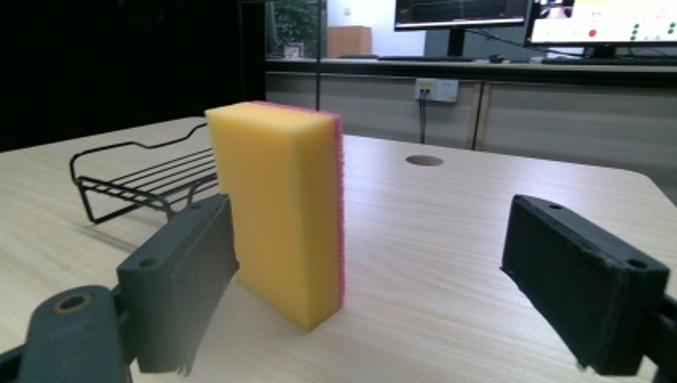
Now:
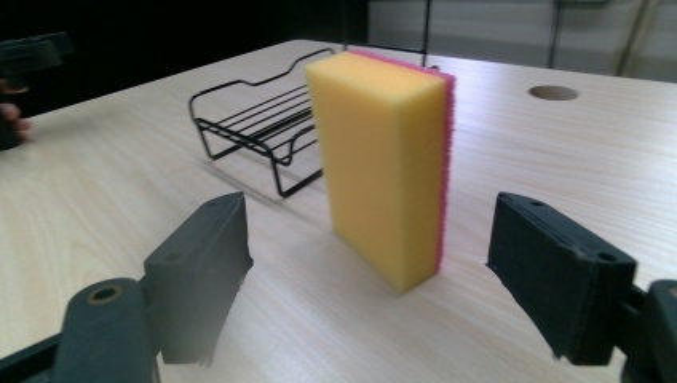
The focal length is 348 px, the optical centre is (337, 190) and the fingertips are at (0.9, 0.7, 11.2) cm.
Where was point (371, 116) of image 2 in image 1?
[271, 146]
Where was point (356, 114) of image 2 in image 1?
[257, 146]
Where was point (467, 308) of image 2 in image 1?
[373, 336]
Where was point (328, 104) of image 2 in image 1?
[229, 142]
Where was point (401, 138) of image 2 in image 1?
[299, 163]
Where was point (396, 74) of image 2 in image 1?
[292, 114]
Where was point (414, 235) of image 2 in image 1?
[316, 263]
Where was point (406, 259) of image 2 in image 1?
[310, 290]
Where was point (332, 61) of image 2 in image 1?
[233, 108]
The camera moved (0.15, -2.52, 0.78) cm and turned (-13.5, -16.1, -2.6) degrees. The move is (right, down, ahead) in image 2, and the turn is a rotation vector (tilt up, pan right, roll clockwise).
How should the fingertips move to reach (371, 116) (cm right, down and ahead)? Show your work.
Same point in image 1: (271, 146)
Lens distortion: small
With the camera's turn undone = (271, 146) rotated by (13.5, 16.1, 2.6) degrees = (373, 58)
Disparity in y = 58 - 116 = -58 px
Pixels from centre = 58 - 190 = -132 px
Depth = (focal length * move down - pixels from centre * move ahead) / disparity = (348 * (-2.52) - (-132) * 0.78) / (-58) = (-876.96 - (-102.96)) / (-58) = -774 / (-58) = 13.3 cm
Right of the camera = (x - centre x) * depth / focal length = (371 - 337) * 13.3 / 348 = 1.3 cm
Down from the camera = (y - centre y) * depth / focal length = (116 - 190) * 13.3 / 348 = -2.8 cm
Offset = (right, down, depth) - fingertips = (1.3, -2.8, 13.3) - (0.9, 0.7, 11.2) = (0.4, -3.5, 2.1) cm
Between the fingers? no
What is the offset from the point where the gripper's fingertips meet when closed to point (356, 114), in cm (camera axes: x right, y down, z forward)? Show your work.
Same point in image 1: (257, 146)
Lens distortion: small
With the camera's turn undone = (257, 146) rotated by (13.5, 16.1, 2.6) degrees = (359, 59)
Disparity in y = 59 - 114 = -55 px
Pixels from centre = 59 - 190 = -131 px
Depth = (focal length * move down - pixels from centre * move ahead) / disparity = (348 * (-2.52) - (-131) * 0.78) / (-55) = (-876.96 - (-102.18)) / (-55) = -774.78 / (-55) = 14.1 cm
Right of the camera = (x - centre x) * depth / focal length = (356 - 337) * 14.1 / 348 = 0.8 cm
Down from the camera = (y - centre y) * depth / focal length = (114 - 190) * 14.1 / 348 = -3.1 cm
Offset = (right, down, depth) - fingertips = (0.8, -3.1, 14.1) - (0.9, 0.7, 11.2) = (-0.1, -3.8, 2.9) cm
Between the fingers? no
